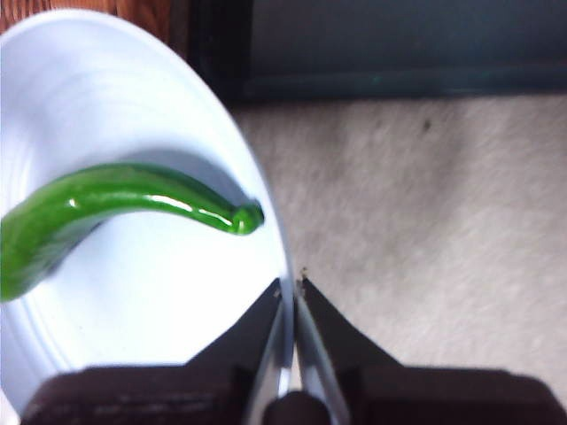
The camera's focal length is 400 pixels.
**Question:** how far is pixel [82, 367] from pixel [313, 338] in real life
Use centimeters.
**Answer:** 15.0 centimeters

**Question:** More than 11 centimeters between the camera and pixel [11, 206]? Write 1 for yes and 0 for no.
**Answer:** 1

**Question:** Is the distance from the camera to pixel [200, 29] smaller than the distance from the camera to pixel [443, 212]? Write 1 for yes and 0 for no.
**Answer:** 0

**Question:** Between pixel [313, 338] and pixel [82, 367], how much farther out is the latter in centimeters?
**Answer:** Just about 9.7 centimeters.

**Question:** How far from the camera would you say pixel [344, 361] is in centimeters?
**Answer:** I'd estimate 8.1 centimeters.

